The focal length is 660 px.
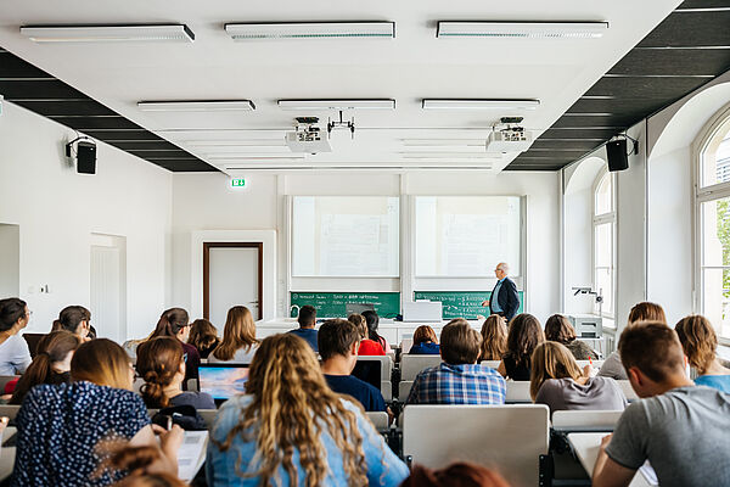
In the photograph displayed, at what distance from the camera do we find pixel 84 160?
7402mm

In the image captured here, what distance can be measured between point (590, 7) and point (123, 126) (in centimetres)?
542

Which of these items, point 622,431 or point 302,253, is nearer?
point 622,431

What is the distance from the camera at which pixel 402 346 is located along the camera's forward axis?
6.33 meters

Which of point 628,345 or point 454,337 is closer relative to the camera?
point 628,345

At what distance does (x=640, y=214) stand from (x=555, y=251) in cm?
338

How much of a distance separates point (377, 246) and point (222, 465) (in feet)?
28.9

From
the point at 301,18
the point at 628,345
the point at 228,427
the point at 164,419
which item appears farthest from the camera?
the point at 301,18

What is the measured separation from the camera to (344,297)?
34.9ft

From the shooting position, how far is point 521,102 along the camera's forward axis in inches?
231

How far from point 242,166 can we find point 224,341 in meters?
5.17

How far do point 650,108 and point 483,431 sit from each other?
509 centimetres

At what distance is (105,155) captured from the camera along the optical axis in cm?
847

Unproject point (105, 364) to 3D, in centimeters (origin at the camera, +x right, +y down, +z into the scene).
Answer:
(-90, 42, 228)

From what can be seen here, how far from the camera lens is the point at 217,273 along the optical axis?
10.8m

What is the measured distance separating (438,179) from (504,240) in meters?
1.44

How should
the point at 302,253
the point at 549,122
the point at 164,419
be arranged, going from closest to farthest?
the point at 164,419 < the point at 549,122 < the point at 302,253

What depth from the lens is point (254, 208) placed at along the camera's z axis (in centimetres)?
1077

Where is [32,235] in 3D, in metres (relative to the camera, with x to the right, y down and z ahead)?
(-3.38, -0.08, 6.66)

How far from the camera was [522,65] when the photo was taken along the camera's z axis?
486 cm

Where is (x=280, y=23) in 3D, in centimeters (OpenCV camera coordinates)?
(-51, -132, 396)

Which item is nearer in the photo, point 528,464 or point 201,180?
point 528,464

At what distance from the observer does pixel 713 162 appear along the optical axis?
21.1 feet
